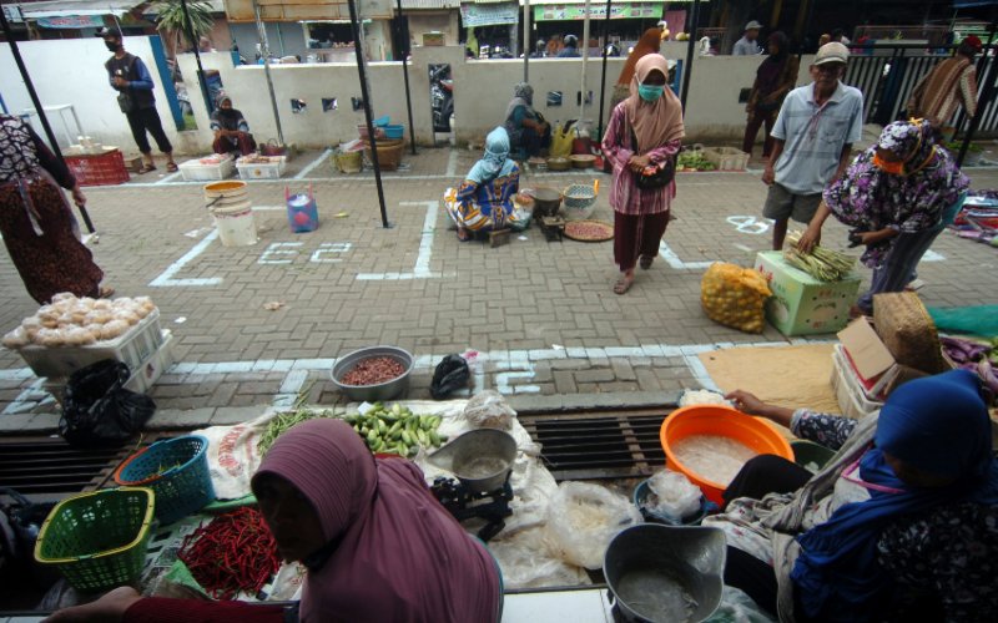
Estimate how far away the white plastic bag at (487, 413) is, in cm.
363.3
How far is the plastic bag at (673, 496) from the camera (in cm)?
272.7
